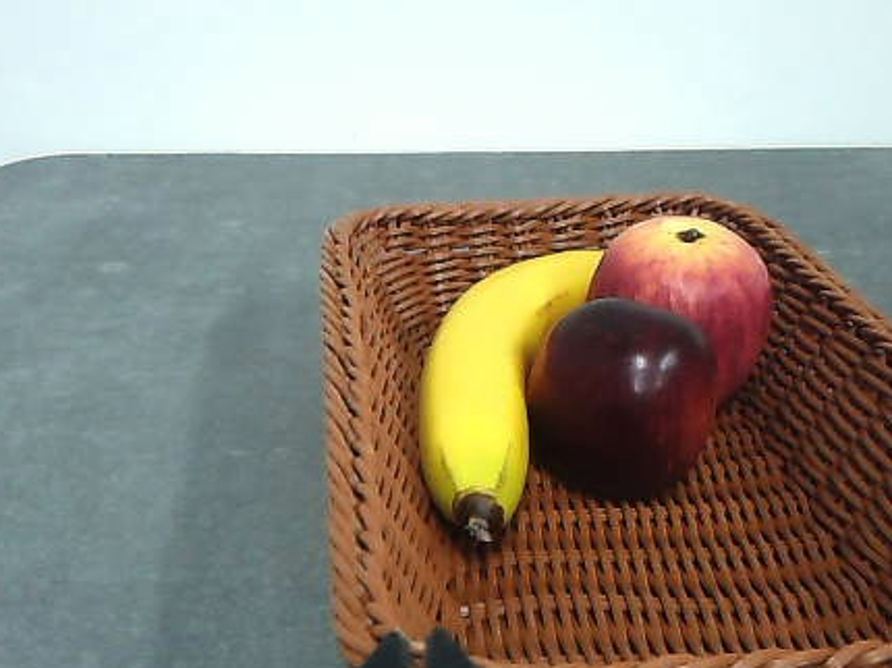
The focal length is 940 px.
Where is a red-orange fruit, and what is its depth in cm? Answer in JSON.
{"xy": [691, 283], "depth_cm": 33.4}
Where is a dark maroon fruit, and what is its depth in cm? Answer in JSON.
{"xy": [625, 393], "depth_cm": 29.8}
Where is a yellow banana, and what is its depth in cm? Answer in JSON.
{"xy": [484, 378], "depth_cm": 31.7}
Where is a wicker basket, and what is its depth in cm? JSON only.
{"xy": [693, 660], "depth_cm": 19.4}
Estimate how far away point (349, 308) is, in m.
0.338
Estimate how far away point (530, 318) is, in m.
0.361
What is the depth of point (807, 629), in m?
0.274
